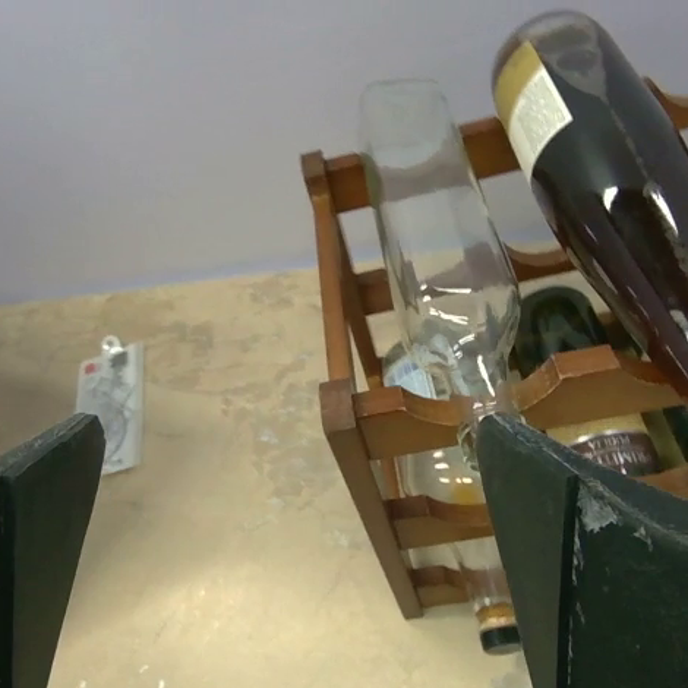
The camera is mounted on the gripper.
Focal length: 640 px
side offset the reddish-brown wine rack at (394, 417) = 0.05 m right
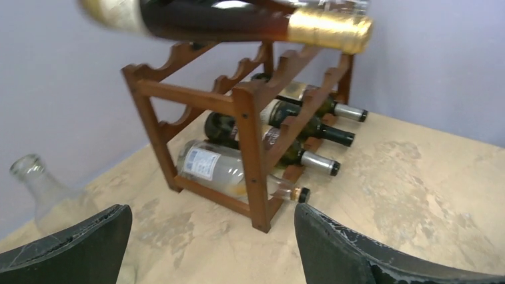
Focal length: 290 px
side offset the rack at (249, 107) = 0.03 m right
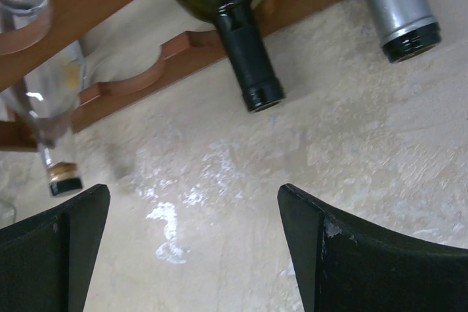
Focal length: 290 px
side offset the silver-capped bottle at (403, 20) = 0.12 m right
